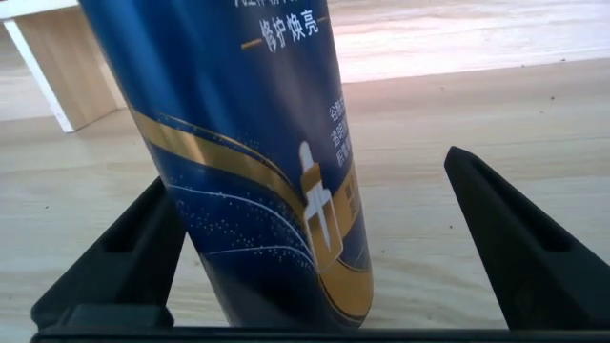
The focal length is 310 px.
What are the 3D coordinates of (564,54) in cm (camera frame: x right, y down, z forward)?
(33.1, -15.0, 39.6)

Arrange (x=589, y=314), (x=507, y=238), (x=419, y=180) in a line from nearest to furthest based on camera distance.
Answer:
(x=589, y=314), (x=507, y=238), (x=419, y=180)

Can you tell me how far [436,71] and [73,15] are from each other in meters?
0.549

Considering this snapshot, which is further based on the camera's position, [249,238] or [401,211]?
[401,211]

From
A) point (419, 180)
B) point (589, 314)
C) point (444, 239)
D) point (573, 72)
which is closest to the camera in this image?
point (589, 314)

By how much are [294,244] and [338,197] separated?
0.065 feet

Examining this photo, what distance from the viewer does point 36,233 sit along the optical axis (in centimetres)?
24.5

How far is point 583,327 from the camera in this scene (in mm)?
61

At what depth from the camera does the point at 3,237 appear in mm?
248

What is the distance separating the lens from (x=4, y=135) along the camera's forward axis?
521 millimetres

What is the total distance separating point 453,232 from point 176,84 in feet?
0.579

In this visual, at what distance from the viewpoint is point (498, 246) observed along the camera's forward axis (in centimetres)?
8.7

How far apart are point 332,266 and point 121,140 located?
406 millimetres

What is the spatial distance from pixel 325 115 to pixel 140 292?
2.47 inches

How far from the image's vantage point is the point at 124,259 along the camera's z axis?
70 millimetres

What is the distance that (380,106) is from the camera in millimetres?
374

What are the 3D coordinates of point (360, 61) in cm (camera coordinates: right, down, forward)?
(7.7, -15.2, 42.9)

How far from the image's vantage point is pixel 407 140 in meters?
0.292

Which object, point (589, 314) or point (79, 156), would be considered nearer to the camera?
point (589, 314)

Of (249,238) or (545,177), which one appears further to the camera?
(545,177)

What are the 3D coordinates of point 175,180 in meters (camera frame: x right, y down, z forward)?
(-0.029, 0.002, 0.070)

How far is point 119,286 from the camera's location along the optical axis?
64mm

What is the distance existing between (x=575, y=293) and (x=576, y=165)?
0.217 meters
